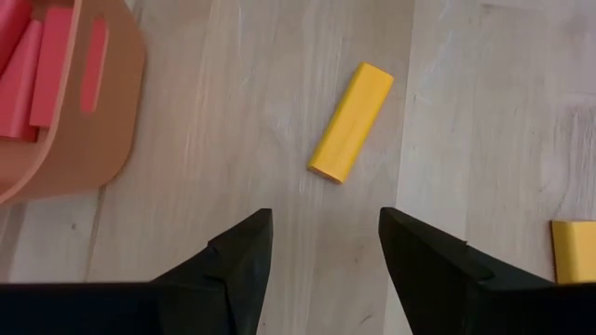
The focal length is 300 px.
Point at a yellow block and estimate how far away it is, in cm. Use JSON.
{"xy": [333, 157], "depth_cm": 18.2}
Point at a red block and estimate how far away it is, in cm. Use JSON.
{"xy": [17, 78], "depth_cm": 18.2}
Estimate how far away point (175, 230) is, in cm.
19.0
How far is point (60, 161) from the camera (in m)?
0.127
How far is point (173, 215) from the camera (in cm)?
19.1
